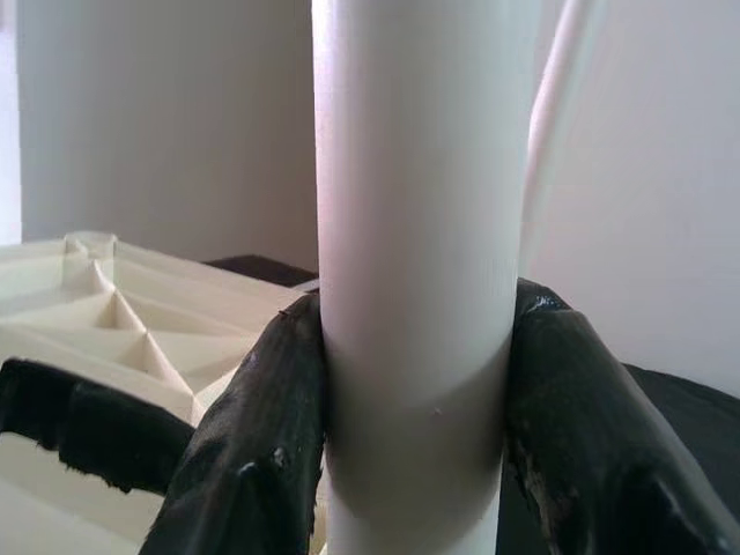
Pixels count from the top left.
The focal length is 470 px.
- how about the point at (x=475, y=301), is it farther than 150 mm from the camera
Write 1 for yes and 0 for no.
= 0
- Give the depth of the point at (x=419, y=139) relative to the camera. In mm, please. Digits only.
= 63
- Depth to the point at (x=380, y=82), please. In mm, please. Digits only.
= 62
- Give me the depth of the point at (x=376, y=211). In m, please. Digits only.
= 0.066
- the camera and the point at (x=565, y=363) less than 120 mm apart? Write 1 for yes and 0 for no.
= 1
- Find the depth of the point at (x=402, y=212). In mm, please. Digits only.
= 65
